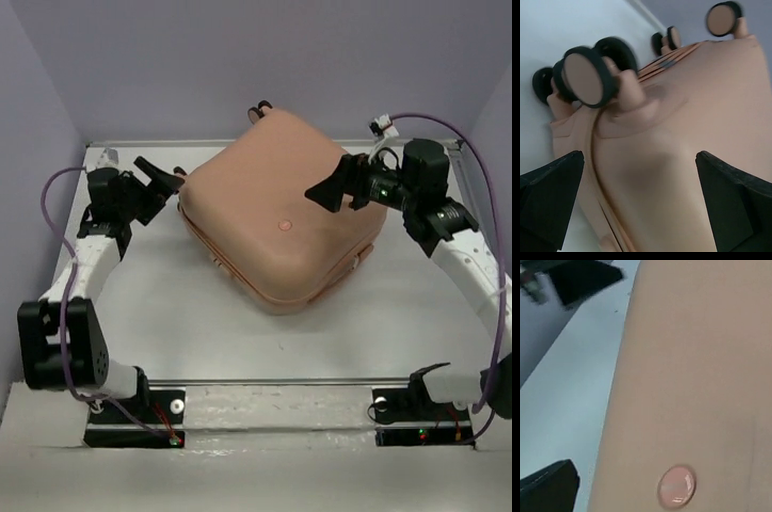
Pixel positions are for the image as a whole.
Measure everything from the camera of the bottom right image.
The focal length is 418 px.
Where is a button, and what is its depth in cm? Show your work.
Position in the image: (676, 486)
Edge pixels: (676, 465), (676, 509)
Apparent size = 509 - 465 = 44 px
Real size ≈ 2.7 cm
Distance = focal length × real size / apparent size = 418 × 2.7 / 44 = 25.7 cm
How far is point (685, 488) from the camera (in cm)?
24.7
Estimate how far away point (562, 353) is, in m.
0.730
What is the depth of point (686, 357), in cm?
29.1
